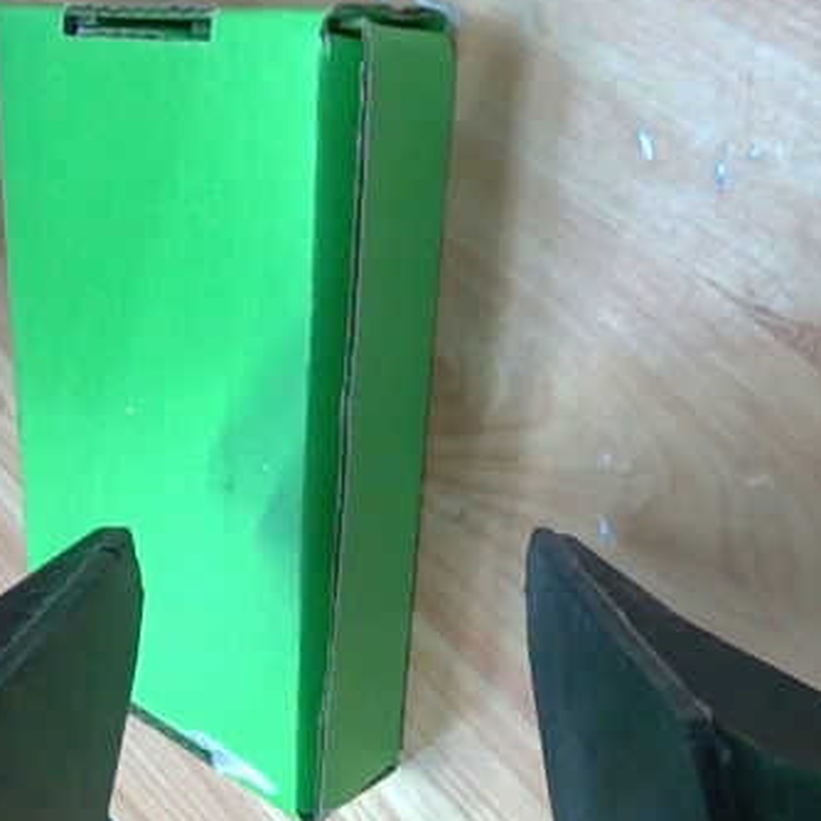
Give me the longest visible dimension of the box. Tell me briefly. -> Looks like 12 cm.
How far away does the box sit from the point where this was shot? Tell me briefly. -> Around 15 cm.
